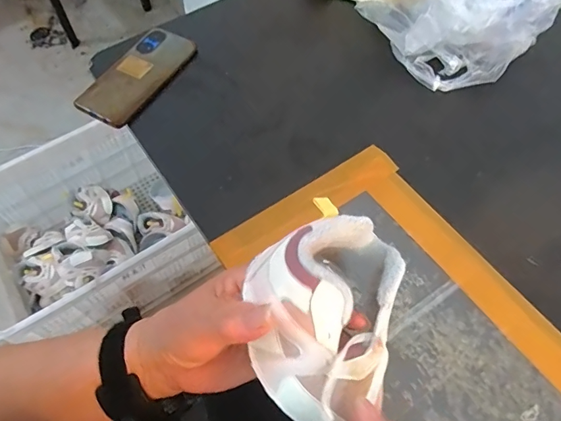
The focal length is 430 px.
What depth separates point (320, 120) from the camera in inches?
20.17

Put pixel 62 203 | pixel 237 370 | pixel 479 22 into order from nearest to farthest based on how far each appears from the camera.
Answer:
pixel 237 370, pixel 479 22, pixel 62 203

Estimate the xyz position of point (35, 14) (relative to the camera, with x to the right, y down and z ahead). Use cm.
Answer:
(-103.1, -81.9, 172.1)

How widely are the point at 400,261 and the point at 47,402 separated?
0.265 m

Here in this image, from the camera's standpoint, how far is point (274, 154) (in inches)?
19.39

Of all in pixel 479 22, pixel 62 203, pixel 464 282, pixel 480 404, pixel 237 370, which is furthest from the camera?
pixel 62 203

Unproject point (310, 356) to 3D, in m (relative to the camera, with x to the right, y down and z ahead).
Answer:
(0.016, 0.083, 0.245)

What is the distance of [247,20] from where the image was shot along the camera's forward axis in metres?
0.587

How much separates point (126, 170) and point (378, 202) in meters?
0.979

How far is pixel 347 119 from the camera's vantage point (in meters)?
0.516

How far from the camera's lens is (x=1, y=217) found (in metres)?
1.094

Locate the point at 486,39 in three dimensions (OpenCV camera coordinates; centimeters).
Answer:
(24.8, -20.7, 54.2)

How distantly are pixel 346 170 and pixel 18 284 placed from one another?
93.9cm

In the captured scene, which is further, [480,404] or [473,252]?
[473,252]

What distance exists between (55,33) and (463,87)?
1718mm

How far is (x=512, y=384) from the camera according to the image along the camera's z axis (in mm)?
367

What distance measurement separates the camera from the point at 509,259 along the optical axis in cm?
43.4

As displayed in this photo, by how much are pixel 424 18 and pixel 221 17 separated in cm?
26.3

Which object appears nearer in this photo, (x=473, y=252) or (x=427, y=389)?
(x=427, y=389)

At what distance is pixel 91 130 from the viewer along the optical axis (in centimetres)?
106.5

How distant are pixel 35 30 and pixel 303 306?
1924 mm

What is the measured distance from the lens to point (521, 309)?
0.402 meters

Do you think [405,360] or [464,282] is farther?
[464,282]
